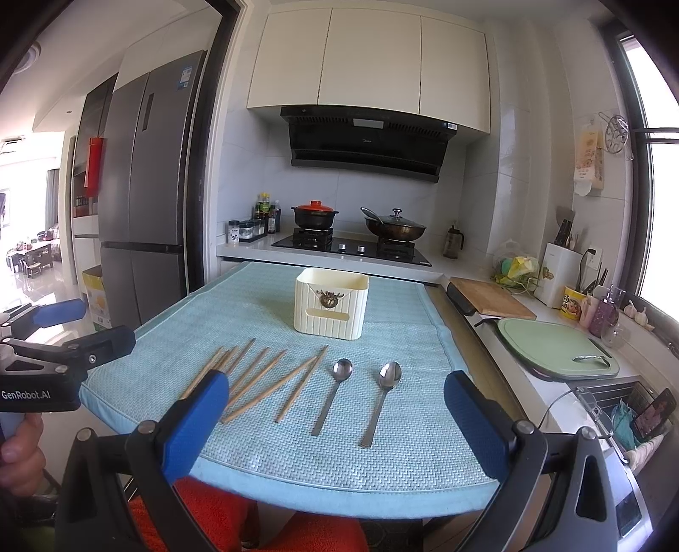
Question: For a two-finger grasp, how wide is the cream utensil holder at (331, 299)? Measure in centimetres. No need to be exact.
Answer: The cream utensil holder at (331, 299): about 16 centimetres.

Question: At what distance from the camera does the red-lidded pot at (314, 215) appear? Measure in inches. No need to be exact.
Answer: The depth is 50 inches.

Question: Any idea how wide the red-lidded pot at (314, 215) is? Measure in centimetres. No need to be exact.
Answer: I'd estimate 21 centimetres.

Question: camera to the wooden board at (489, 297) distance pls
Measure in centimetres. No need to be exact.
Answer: Somewhere near 73 centimetres.

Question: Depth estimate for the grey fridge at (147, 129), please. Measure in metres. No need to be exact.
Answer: I'd estimate 0.90 metres.

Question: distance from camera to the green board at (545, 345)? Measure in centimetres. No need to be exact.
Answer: I'd estimate 46 centimetres.

